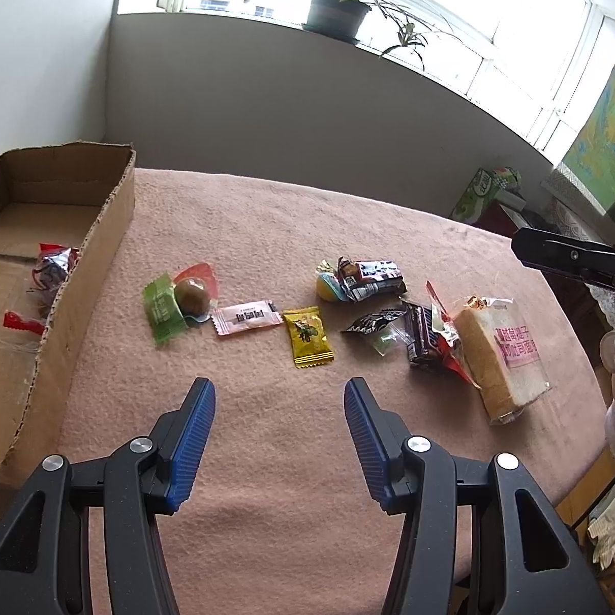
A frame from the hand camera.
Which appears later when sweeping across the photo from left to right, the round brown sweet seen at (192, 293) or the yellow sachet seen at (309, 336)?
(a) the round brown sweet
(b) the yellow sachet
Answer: (b)
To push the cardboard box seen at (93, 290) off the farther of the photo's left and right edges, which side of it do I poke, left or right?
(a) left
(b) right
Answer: (a)
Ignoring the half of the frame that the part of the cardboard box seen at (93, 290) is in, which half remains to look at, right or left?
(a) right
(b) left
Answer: (a)
